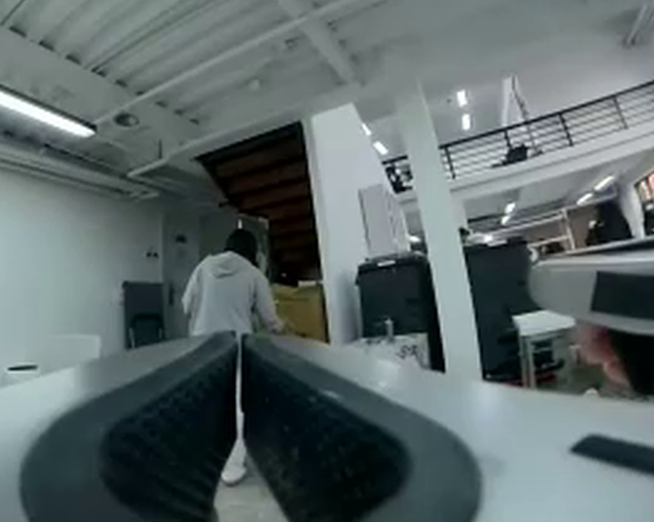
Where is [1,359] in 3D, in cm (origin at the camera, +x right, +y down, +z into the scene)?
(-308.9, 121.2, 294.9)

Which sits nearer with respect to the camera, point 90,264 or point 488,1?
point 488,1

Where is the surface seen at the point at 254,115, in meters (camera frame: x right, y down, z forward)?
(-0.635, -1.318, 3.197)

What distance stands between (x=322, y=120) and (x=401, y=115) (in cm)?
100.4

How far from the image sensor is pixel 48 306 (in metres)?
3.486

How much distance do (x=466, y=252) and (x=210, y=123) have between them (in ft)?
8.554

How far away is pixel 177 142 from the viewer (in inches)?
139.39

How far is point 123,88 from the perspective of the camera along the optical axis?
2613 millimetres

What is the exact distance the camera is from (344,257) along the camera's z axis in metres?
3.467

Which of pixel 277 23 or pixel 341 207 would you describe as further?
pixel 341 207

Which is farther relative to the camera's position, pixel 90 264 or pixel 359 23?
pixel 90 264

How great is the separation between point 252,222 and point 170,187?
1493mm

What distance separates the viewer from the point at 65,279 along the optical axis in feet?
12.139

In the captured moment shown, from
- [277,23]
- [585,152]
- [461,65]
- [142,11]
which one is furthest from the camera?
[585,152]

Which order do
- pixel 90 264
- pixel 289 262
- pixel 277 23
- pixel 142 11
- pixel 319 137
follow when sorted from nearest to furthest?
pixel 142 11, pixel 277 23, pixel 319 137, pixel 90 264, pixel 289 262

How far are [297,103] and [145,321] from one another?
3.462 metres

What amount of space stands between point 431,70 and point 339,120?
151.4 cm

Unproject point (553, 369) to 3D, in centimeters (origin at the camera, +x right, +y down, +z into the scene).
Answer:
(161.3, 82.6, 268.5)

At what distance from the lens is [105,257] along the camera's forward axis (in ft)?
13.970

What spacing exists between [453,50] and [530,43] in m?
0.600

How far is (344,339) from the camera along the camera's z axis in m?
3.196

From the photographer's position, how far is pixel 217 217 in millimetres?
3772

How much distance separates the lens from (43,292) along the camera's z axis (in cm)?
343.0
